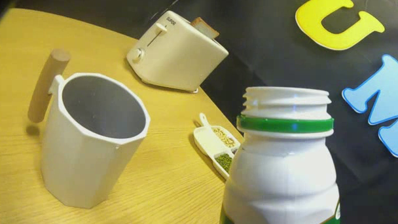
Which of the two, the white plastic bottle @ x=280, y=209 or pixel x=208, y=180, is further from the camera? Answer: Pixel x=208, y=180.
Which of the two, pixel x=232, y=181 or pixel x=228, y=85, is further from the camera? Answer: Pixel x=228, y=85.
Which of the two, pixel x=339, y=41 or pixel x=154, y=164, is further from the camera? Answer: Pixel x=339, y=41.
